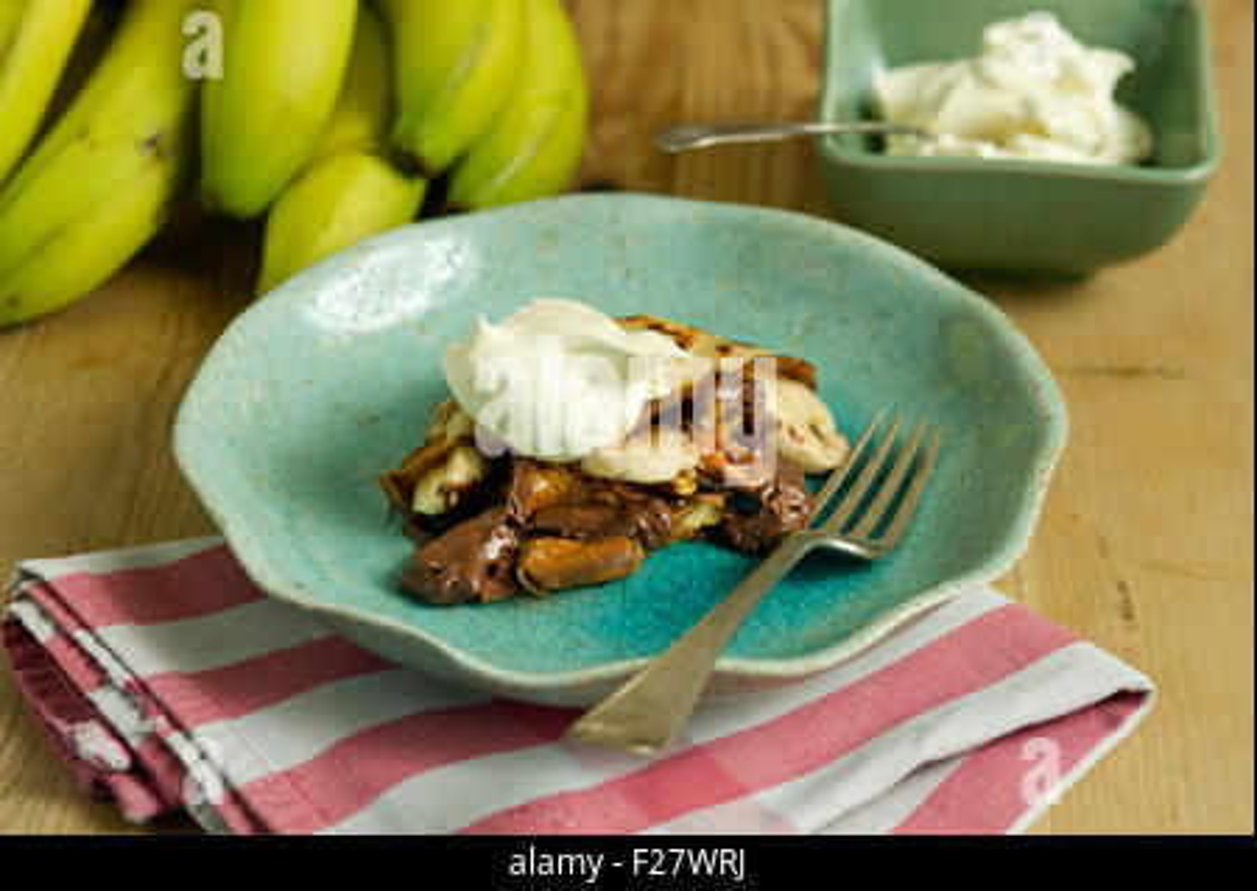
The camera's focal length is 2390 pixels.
I want the one farther from the camera, the spoon or the spot at pixel (x=34, y=476). Tell me briefly.
=> Probably the spoon.
Which of these is closer to the viewer: the spot at pixel (x=1152, y=311) or the dessert on plate? Answer in a sentence.
=> That would be the dessert on plate.
How distant is the spoon at pixel (x=772, y=132) from the dessert on plate at pixel (x=604, y=451)? Tell me briefly.
=> Roughly 22.3 centimeters in a straight line.
What's the camera depth reading for the silver fork? Tell me briefly.
=> Roughly 55.6 centimeters from the viewpoint.
Estimate the distance between the camera and the spot at pixel (x=495, y=138). Tell me briefly.
=> 78.2 centimeters.
the depth at the spot at pixel (x=439, y=601)? Tell me briefly.
=> Around 60.5 centimeters.
